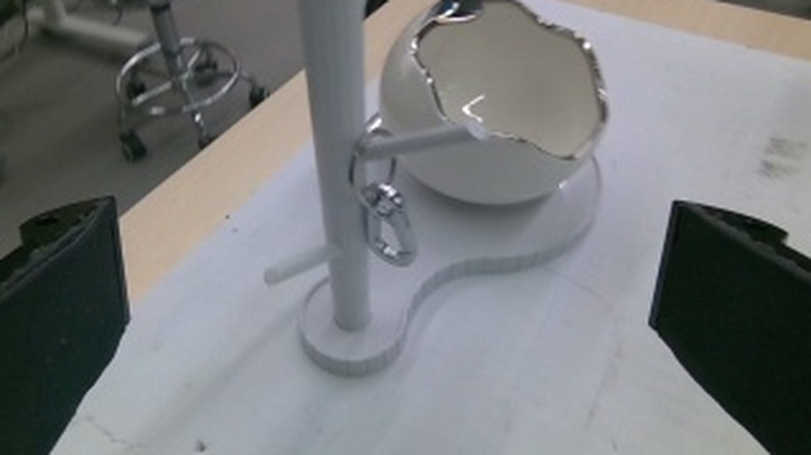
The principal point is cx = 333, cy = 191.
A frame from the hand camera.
What translation vector, in centimeters, points from the camera to the silver carabiner? Axes: x right, y up, z backward.
Answer: 1.9, -0.2, -21.9
